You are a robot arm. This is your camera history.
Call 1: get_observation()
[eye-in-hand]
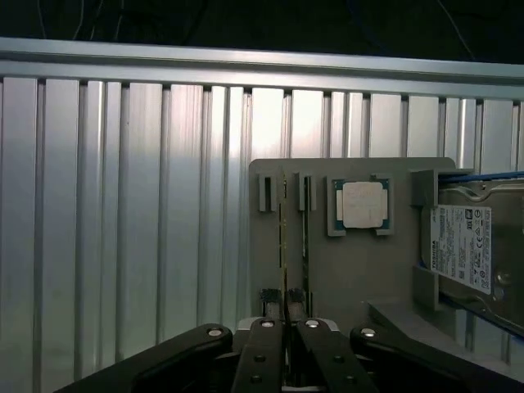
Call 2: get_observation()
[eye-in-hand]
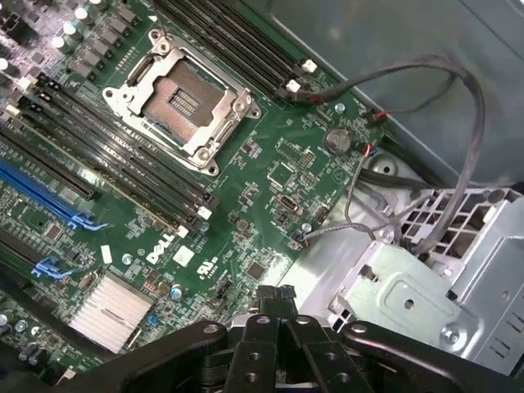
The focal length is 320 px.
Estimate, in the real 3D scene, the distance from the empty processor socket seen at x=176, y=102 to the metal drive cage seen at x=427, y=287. 8.4 inches.
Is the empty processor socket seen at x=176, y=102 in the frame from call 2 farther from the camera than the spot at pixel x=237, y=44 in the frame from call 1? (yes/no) No.
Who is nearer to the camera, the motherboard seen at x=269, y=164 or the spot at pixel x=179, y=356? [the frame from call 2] The spot at pixel x=179, y=356.
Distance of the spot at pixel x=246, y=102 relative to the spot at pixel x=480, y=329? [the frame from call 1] 13.1 inches.
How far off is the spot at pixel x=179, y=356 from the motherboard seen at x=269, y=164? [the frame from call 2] 7.4 inches.
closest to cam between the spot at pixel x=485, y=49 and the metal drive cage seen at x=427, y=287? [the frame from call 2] The spot at pixel x=485, y=49.
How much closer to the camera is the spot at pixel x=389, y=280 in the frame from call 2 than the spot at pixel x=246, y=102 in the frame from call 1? 5.2 inches.
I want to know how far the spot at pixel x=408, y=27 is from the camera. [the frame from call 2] 7.0 inches.
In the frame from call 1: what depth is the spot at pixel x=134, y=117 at 12.2 inches.
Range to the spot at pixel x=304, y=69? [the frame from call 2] 9.6 inches.
